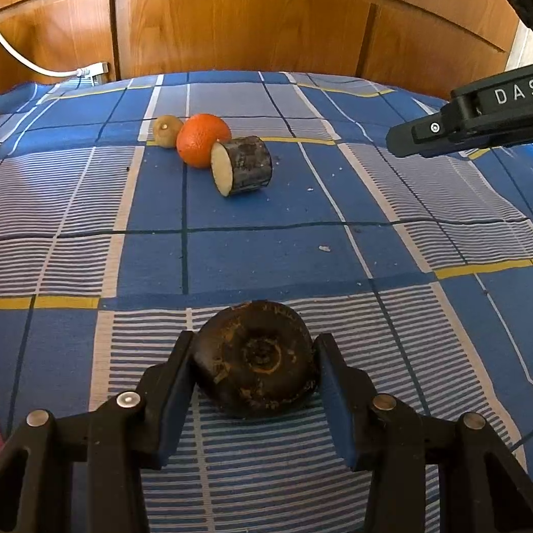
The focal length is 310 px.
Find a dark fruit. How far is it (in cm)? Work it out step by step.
Position in the image: (252, 353)
Endpoints: (196, 377), (312, 344)
Size in the image = √((312 − 196)² + (377 − 344)²) = 121 px
True size ≈ 4.1 cm
Depth = focal length × true size ÷ size in the image = 310 × 4.1 ÷ 121 = 10.5 cm
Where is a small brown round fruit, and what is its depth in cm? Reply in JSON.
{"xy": [168, 125], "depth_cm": 21.7}
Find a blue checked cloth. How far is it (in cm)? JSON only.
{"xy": [459, 277], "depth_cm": 16.3}
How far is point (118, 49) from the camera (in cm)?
35.1
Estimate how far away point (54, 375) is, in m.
0.10
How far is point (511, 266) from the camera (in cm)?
17.5
